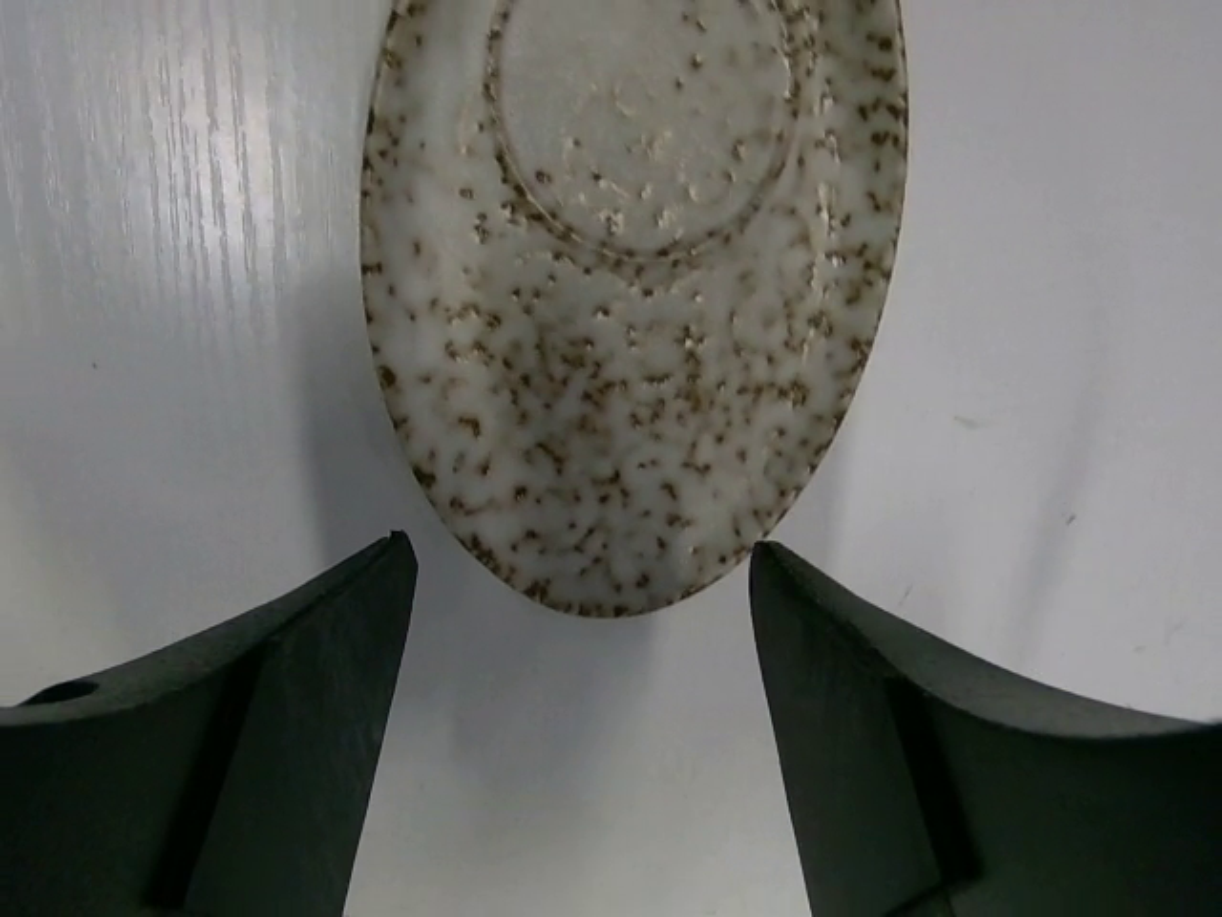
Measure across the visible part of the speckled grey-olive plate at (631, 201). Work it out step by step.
Physical span ≈ 11.3 cm
Opposite edges: (367, 308), (881, 308)
Span in pixels = 881 - 367 = 514 px
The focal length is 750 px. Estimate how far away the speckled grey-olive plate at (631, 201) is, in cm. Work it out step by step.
Depth = focal length * physical span / span in pixels = 750 * 11.3 / 514 = 16.5 cm
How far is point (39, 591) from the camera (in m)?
0.161
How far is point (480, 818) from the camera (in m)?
0.208
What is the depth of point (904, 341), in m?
0.189
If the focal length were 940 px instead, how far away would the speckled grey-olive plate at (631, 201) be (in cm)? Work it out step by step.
Depth = focal length * physical span / span in pixels = 940 * 11.3 / 514 = 20.7 cm
